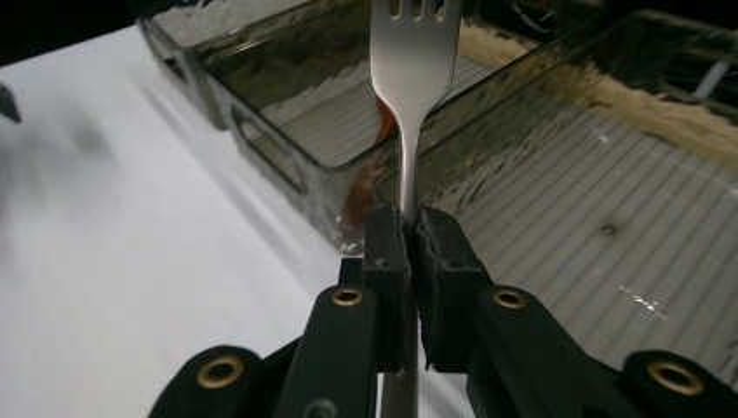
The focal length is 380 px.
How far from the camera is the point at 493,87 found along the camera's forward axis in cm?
22.5

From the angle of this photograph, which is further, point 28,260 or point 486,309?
point 28,260

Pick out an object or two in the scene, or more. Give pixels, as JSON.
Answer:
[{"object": "fork", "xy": [415, 53]}]

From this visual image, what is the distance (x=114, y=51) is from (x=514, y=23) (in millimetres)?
449

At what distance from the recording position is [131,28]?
0.487 meters

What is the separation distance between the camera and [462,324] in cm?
7.4

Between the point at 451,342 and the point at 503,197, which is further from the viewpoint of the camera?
the point at 503,197

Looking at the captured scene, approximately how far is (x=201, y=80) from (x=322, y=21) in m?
0.109

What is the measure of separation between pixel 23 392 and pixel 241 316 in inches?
4.49

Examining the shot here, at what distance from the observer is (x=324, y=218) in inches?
8.84

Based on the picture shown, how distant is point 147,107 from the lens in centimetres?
36.5

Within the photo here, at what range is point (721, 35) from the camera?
243 millimetres

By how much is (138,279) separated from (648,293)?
0.301 metres

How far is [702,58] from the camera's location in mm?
256

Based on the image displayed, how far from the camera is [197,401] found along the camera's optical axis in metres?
0.050

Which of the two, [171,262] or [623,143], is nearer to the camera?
[171,262]

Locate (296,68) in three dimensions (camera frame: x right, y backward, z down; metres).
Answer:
(-0.060, -0.315, -0.117)

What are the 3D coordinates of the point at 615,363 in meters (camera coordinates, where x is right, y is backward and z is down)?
(0.122, -0.186, 0.076)
